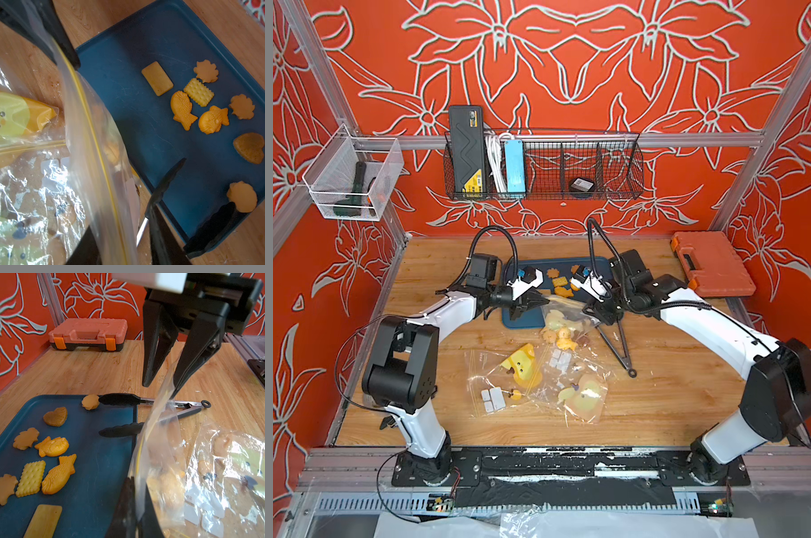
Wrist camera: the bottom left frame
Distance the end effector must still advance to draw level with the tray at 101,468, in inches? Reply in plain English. The gripper's remaining advance to be level with the tray at 101,468 is 4.6in.
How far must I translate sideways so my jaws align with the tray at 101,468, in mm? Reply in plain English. The TCP must translate sideways to align with the tray at 101,468, by 61mm to the left.
